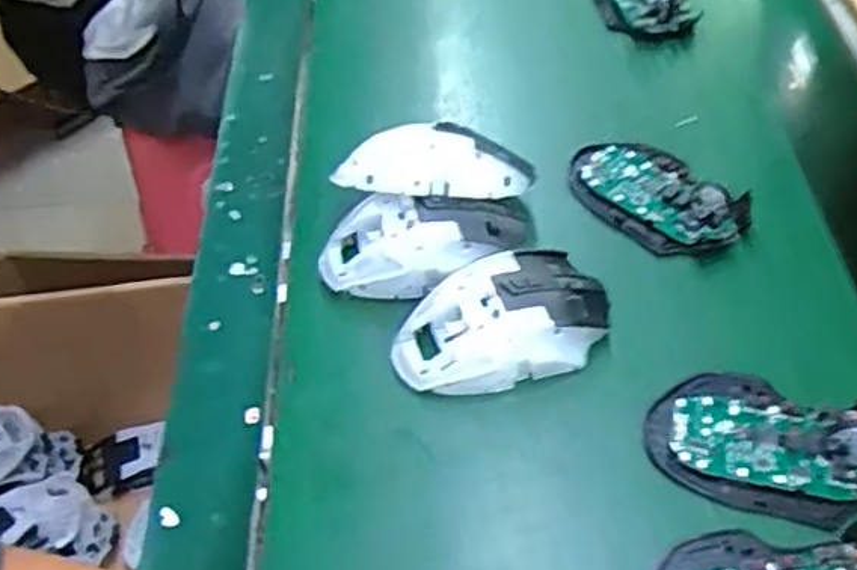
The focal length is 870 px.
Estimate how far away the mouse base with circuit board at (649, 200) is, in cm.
52.7
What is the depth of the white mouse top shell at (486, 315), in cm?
45.4
